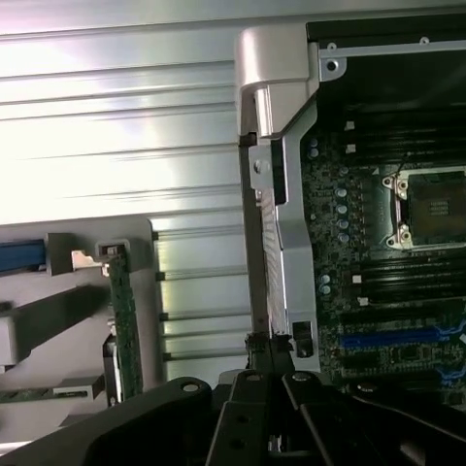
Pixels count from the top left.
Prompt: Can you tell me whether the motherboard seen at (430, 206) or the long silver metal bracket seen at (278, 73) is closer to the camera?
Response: the long silver metal bracket

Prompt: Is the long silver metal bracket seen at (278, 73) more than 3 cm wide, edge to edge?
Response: yes

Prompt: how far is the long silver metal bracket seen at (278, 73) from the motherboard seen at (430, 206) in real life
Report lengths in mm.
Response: around 224 mm

